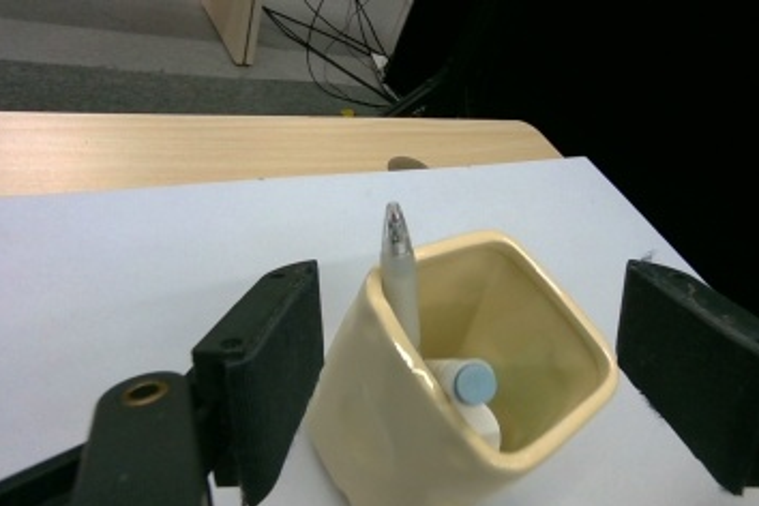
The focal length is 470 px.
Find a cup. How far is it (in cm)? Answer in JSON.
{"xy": [408, 462], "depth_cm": 15.4}
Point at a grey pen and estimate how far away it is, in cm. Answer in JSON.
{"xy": [397, 251], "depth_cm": 14.8}
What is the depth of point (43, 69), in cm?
121.6
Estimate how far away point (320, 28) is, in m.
2.019
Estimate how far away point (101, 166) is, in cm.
30.1
